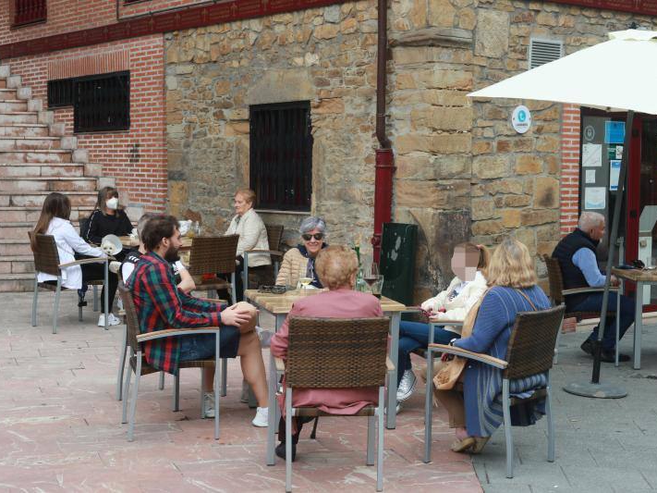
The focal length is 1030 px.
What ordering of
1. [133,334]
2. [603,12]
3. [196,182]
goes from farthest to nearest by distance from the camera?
1. [196,182]
2. [603,12]
3. [133,334]

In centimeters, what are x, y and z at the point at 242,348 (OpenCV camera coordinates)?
(-51, 61, 616)

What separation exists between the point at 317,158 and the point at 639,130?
10.9 ft

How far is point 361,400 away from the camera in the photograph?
5.03 meters

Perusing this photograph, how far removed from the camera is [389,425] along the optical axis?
617cm

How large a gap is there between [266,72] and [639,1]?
3867 millimetres

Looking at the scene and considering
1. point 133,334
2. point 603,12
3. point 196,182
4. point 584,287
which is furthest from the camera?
point 196,182

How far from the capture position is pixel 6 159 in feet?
47.5

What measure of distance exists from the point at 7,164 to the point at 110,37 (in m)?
2.31

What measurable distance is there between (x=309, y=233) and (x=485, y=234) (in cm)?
265

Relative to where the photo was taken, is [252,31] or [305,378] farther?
[252,31]

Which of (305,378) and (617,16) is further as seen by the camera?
(617,16)

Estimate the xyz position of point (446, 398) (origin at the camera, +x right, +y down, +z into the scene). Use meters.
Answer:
(0.64, 0.81, 5.56)

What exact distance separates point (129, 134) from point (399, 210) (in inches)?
216

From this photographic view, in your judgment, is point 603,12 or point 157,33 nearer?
point 603,12

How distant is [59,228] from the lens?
31.2ft

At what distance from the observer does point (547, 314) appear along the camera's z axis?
17.4ft

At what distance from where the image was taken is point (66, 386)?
7.16 metres

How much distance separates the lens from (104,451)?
18.3 ft

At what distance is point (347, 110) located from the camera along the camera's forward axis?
32.2 ft

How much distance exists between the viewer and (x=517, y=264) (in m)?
5.39

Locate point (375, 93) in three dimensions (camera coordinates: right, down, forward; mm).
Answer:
(430, -1392, 9436)

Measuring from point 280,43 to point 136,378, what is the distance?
5680 millimetres
